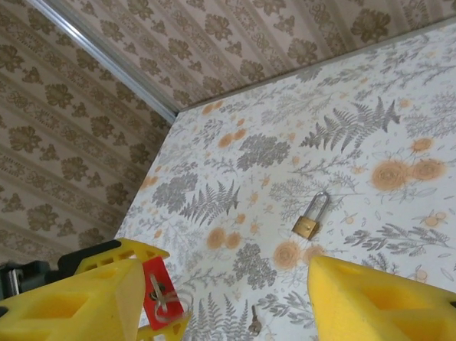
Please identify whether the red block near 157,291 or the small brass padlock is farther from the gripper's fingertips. small brass padlock
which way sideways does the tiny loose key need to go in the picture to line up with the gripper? left
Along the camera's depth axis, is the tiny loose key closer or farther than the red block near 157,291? farther
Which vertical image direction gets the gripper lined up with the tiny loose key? down
